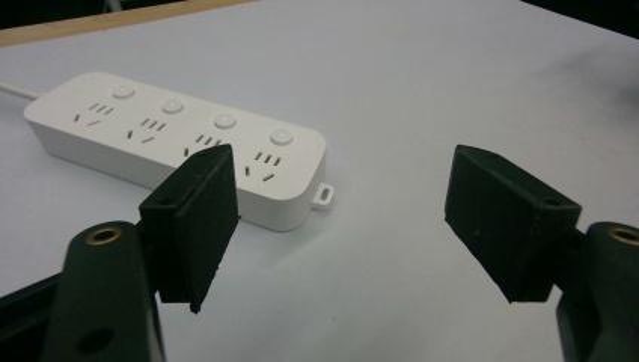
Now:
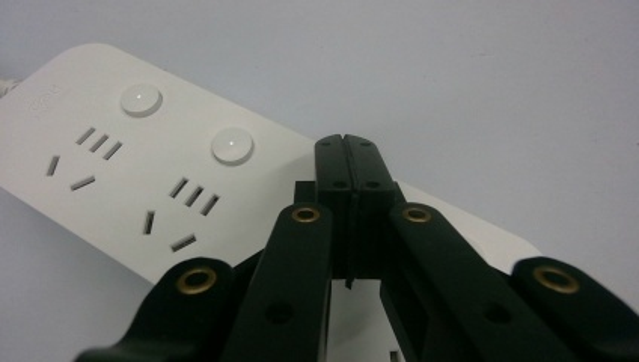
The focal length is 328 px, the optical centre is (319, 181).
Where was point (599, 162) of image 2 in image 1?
[380, 120]
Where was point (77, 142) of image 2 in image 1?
[89, 109]
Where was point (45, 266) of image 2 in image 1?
[61, 182]
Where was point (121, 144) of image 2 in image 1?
[113, 108]
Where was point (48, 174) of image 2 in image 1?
[74, 121]
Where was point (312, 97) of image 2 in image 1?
[223, 102]
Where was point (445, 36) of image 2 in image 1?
[302, 73]
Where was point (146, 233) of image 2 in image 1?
[128, 138]
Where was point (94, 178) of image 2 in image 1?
[99, 121]
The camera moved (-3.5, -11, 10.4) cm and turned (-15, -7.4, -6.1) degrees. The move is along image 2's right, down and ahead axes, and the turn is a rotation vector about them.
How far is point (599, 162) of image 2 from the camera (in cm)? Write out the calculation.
In image 1: (380, 120)
Lens distortion: small
Without the rotation = (380, 120) rotated by (15, 7.4, 6.1) degrees = (445, 31)
Disparity in x = 445 - 599 = -154 px
Pixels from centre = 445 - 319 = 126 px
Depth = (focal length · move right - pixels from centre · move ahead) / disparity = (328 · (-3.5) - 126 · 10.4) / (-154) = (-1148 - 1310.4) / (-154) = -2458.4 / (-154) = 16.0 cm
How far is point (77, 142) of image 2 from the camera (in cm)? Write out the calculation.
In image 1: (89, 109)
Lens distortion: small
Without the rotation = (89, 109) rotated by (15, 7.4, 6.1) degrees = (141, -2)
Disparity in y = -2 - 142 = -144 px
Pixels from centre = -2 - 181 = -183 px
Depth = (focal length · move down - pixels from centre · move ahead) / disparity = (328 · (-11) - (-183) · 10.4) / (-144) = (-3608 - (-1903.2)) / (-144) = -1704.8 / (-144) = 11.8 cm
